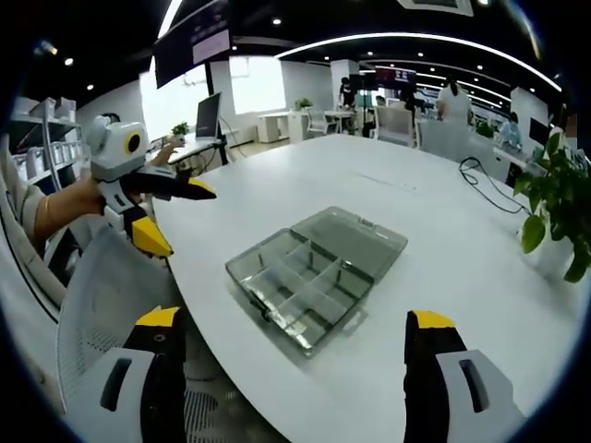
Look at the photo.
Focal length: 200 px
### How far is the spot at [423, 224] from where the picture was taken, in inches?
14.0 inches, roughly.

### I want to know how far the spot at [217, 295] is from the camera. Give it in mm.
It's roughly 265 millimetres from the lens.

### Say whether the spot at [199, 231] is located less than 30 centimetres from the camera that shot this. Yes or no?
no

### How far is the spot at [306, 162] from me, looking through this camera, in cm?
71.9 centimetres, roughly.

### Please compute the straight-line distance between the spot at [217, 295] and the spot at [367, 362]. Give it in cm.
Best guess: 22.5 centimetres.

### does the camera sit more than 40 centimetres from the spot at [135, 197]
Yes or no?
no

